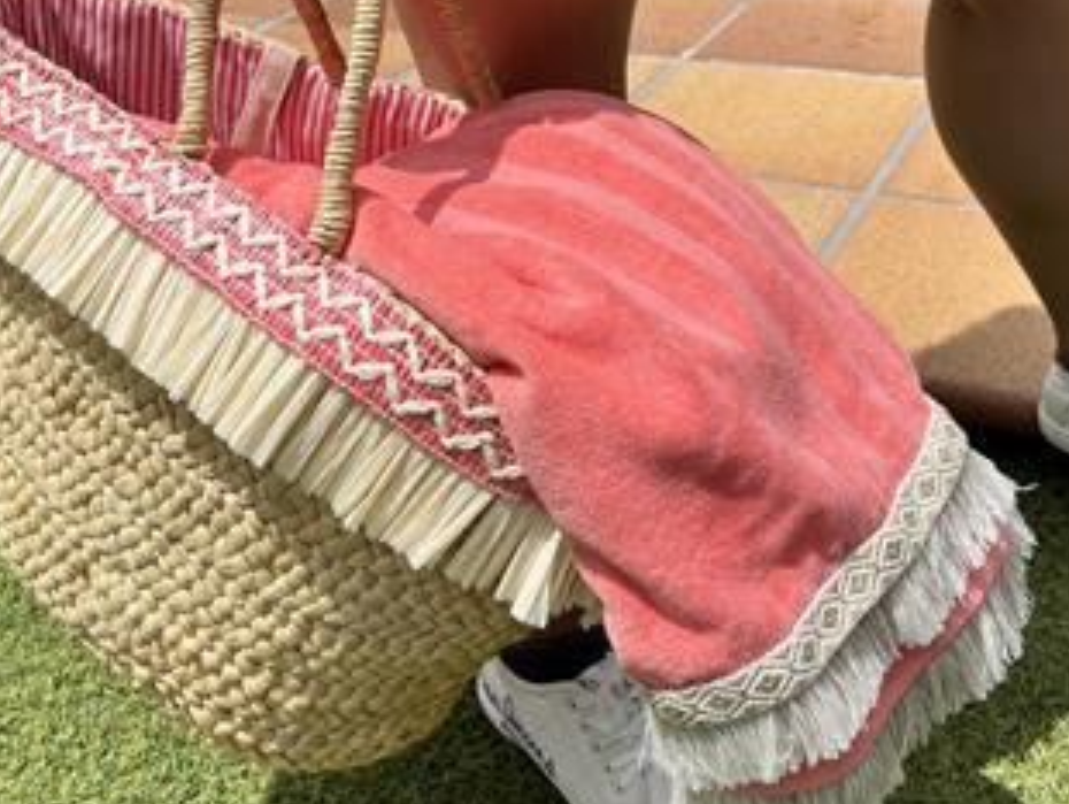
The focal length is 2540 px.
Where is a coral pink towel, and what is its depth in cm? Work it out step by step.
Position in the image: (705, 450)
Endpoints: (463, 119), (912, 740)
Size in pixels = √((912 − 463)² + (740 − 119)²) = 766 px
True size ≈ 36.3 cm
Distance from the camera = focal length × true size ÷ size in pixels = 2540 × 36.3 ÷ 766 = 120.4 cm
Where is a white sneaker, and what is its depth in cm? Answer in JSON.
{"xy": [605, 767], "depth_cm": 154.7}
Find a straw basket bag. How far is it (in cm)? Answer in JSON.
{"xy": [225, 360], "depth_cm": 121.6}
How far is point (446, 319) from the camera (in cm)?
120.5
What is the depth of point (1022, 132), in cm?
166.5
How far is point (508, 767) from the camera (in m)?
1.643
